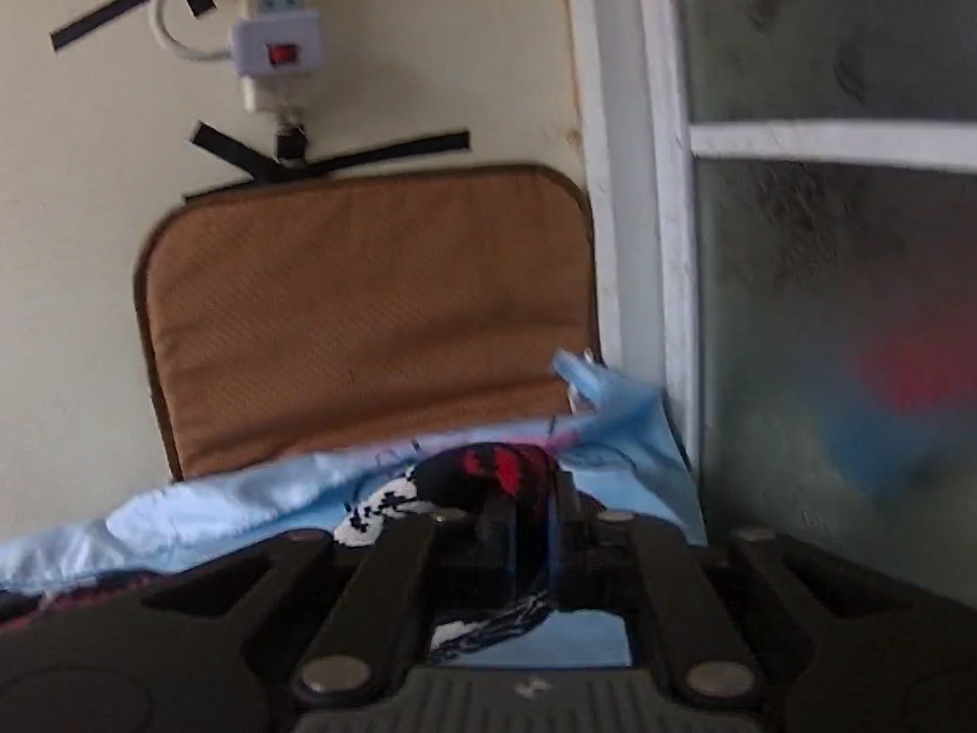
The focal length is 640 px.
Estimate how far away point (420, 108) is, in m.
0.480
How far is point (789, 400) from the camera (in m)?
0.459
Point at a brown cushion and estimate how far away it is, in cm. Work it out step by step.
Pixel: (399, 305)
Opposite edges: (348, 179), (393, 438)
Apparent span = √((393 - 348)² + (438 - 179)²) = 263 px
Physical span ≈ 20.2 cm
Distance from the camera = focal length × physical span / apparent span = 640 × 20.2 / 263 = 49.2 cm
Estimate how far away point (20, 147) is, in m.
0.360
